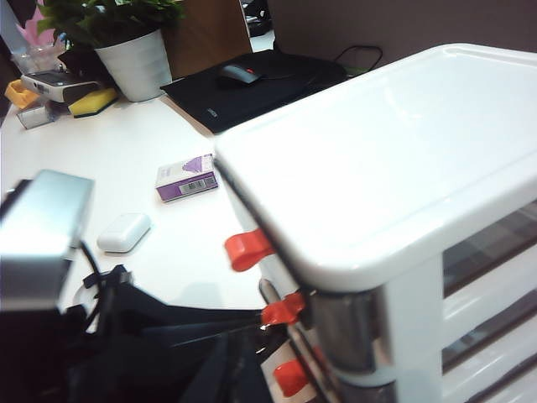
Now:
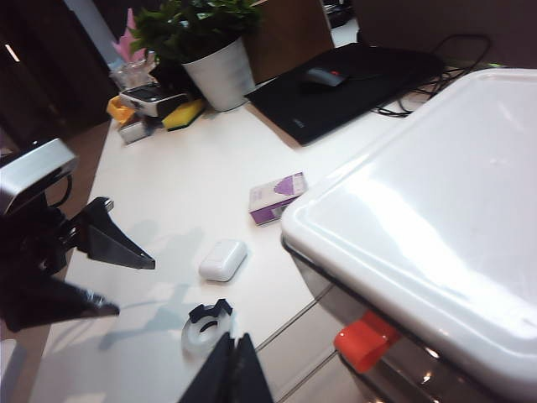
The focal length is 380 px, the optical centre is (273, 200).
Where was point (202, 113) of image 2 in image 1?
[114, 102]
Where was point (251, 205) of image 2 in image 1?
[158, 181]
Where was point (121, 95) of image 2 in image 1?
[23, 77]
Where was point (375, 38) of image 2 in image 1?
[288, 46]
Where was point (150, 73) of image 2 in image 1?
[58, 57]
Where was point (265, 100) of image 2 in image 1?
[180, 91]
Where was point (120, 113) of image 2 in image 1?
[21, 98]
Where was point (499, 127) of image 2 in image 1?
[360, 80]
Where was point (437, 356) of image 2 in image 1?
moved
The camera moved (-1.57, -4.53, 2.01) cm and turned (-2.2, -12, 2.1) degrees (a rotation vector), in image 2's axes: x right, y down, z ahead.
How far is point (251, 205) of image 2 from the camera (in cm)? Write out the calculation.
In image 1: (158, 181)
Lens distortion: small
Without the rotation = (158, 181) rotated by (2.2, 12, -2.1) degrees = (240, 170)
Disparity in y = 170 − 205 = -35 px
Pixels from centre = 170 − 200 = -30 px
Depth = (focal length × move down − pixels from centre × move ahead) ÷ disparity = (380 × (-4.53) − (-30) × 2.01) ÷ (-35) = (-1721.4 − (-60.3)) ÷ (-35) = -1661.1 ÷ (-35) = 47.5 cm
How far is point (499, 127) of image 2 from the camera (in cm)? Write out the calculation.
In image 1: (360, 80)
Lens distortion: small
Without the rotation = (360, 80) rotated by (2.2, 12, -2.1) degrees = (446, 49)
Disparity in y = 49 − 127 = -78 px
Pixels from centre = 49 − 200 = -151 px
Depth = (focal length × move down − pixels from centre × move ahead) ÷ disparity = (380 × (-4.53) − (-151) × 2.01) ÷ (-78) = (-1721.4 − (-303.51)) ÷ (-78) = -1417.89 ÷ (-78) = 18.2 cm
